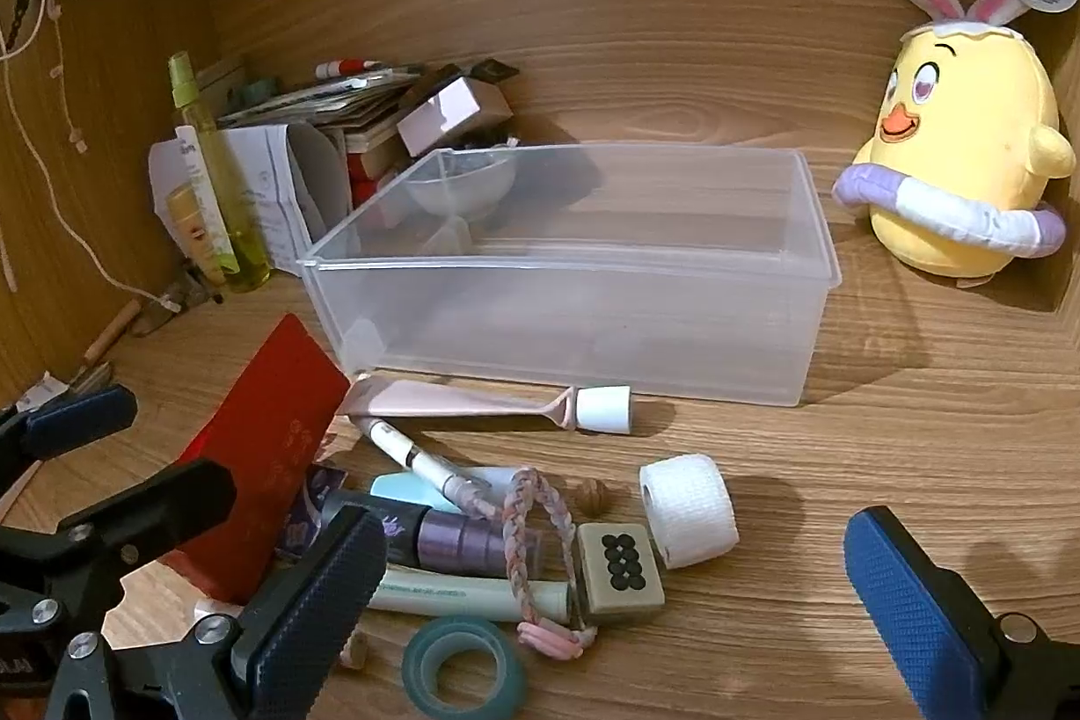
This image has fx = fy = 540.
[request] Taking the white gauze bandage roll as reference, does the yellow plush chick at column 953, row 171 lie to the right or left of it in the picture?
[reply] right
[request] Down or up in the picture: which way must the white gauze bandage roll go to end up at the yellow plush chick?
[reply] up
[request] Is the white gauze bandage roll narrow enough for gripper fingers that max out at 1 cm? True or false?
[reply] false
